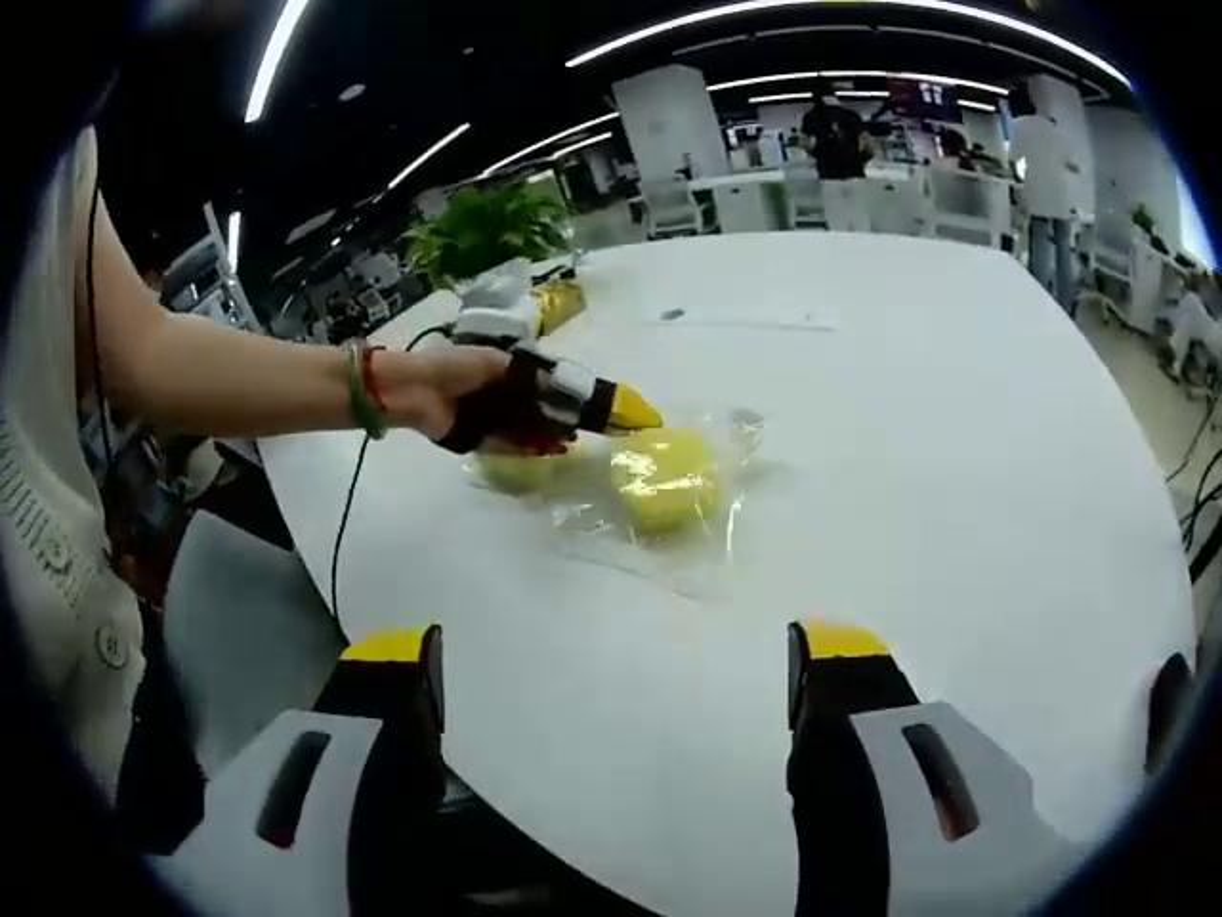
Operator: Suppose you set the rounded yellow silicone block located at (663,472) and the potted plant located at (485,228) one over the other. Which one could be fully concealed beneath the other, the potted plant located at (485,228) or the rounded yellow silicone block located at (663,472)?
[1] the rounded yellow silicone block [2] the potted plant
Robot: 1
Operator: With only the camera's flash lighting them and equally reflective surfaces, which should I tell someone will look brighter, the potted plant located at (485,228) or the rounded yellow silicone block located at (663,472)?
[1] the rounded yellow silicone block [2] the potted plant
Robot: 1
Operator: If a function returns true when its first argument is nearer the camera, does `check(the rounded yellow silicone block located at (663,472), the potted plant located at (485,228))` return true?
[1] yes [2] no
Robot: 1
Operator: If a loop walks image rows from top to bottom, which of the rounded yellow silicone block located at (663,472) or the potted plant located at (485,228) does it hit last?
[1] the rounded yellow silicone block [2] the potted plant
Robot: 1
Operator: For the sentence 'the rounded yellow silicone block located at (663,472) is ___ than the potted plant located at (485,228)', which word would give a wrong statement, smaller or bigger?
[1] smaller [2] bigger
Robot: 2
